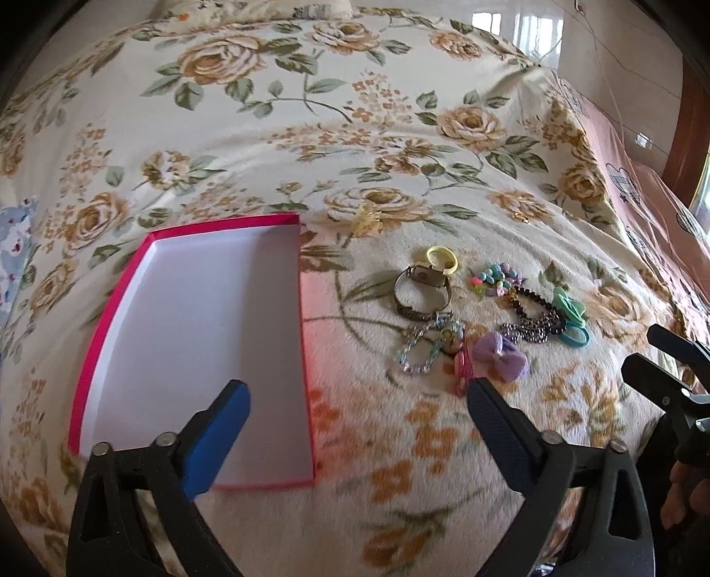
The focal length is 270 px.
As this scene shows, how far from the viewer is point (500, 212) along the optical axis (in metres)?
0.381

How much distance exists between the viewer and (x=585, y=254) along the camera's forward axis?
12.36 inches

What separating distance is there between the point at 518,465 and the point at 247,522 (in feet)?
0.549

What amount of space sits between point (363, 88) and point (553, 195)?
1.613 ft

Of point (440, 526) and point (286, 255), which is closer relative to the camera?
point (440, 526)

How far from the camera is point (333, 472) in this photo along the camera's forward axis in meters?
0.154

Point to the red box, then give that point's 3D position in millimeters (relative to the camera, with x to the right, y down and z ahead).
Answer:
(191, 346), at (-152, 38, 210)

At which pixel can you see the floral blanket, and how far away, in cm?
(311, 132), 46.2 cm

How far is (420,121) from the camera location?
0.497m

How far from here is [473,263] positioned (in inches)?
11.67

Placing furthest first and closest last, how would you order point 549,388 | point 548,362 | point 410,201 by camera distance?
point 410,201 → point 548,362 → point 549,388

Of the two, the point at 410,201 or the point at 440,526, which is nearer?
the point at 440,526

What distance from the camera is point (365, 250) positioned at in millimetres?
305

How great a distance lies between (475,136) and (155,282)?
68.9 centimetres

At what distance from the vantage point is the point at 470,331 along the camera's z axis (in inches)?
9.29

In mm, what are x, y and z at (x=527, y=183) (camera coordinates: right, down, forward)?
(390, -282, 505)

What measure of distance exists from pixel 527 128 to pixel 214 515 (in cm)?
87.9

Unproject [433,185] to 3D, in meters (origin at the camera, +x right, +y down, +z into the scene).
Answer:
(0.125, -0.201, 0.421)

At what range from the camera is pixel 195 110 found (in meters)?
0.344
